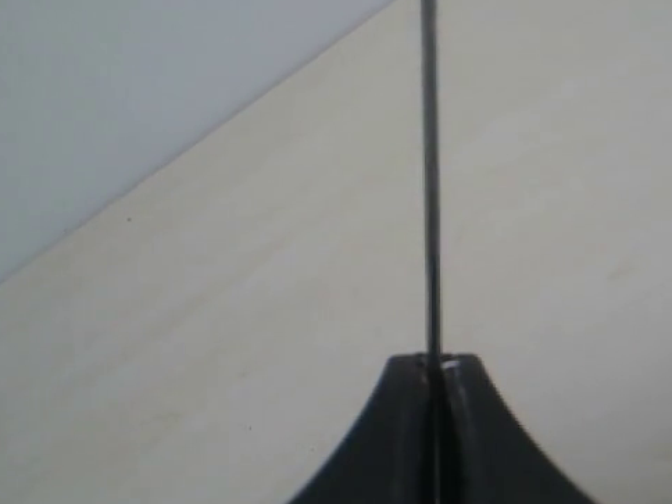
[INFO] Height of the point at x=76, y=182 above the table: 2cm
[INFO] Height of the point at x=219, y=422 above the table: 0cm
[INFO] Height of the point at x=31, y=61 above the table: 9cm
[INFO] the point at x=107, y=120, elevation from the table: 4cm
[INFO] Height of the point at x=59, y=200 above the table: 2cm
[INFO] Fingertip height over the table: 14cm
